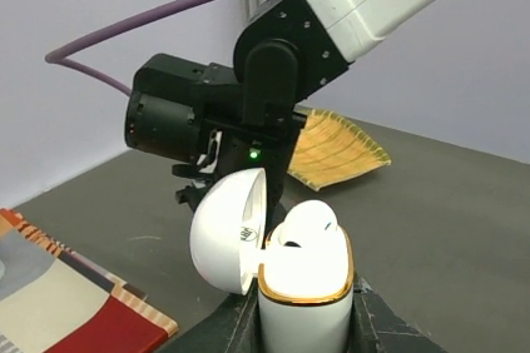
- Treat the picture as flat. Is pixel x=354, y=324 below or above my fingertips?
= below
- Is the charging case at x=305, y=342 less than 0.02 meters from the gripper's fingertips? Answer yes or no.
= no
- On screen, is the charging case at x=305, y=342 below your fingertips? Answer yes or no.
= yes
